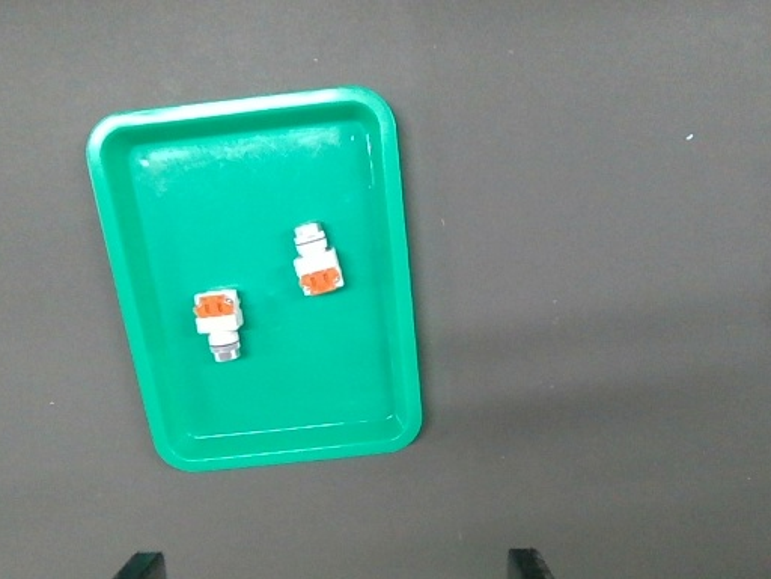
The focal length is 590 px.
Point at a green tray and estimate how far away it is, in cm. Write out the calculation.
Pixel: (207, 187)
Edge pixels: (237, 101), (278, 462)
Apparent size = √((278 − 237)² + (462 − 101)²) = 363 px
Real size ≈ 33.0 cm
Depth = focal length × real size / apparent size = 590 × 33.0 / 363 = 53.6 cm
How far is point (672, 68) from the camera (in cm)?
50.0
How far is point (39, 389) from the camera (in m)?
0.579
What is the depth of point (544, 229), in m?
0.539
